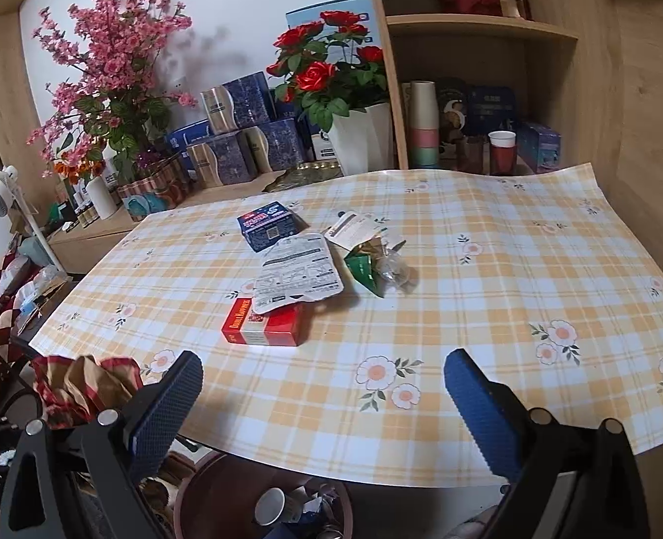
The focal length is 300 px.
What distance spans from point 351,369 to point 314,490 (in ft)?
1.293

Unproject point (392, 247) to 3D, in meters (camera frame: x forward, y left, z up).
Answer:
(0.424, -0.087, 0.031)

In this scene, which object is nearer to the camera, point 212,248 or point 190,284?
point 190,284

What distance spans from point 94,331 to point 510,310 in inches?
25.17

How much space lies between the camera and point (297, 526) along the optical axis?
1.293 feet

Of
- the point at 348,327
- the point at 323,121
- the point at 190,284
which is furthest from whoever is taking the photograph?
the point at 323,121

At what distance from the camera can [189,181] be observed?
0.981 m

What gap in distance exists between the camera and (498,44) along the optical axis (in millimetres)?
595

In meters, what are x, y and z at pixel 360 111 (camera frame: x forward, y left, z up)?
(0.565, -0.061, 0.325)

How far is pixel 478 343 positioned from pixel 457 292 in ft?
0.257

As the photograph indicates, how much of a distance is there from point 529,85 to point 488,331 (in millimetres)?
811

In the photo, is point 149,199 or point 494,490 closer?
point 494,490

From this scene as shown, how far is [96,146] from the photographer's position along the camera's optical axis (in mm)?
881

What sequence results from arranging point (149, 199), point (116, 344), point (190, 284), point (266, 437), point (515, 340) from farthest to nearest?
point (149, 199)
point (190, 284)
point (116, 344)
point (515, 340)
point (266, 437)

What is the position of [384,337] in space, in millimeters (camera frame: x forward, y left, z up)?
(314, -56, -73)

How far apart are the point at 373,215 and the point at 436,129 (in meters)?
0.279

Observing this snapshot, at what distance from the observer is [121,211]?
1109 mm

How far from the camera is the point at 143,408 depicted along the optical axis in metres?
0.070

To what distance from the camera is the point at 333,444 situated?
9.07 inches

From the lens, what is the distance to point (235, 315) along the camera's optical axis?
1.143ft

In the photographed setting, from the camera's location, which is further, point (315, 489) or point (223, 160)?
point (223, 160)

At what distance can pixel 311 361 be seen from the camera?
1.007ft

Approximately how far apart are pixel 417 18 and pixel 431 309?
51.5 cm
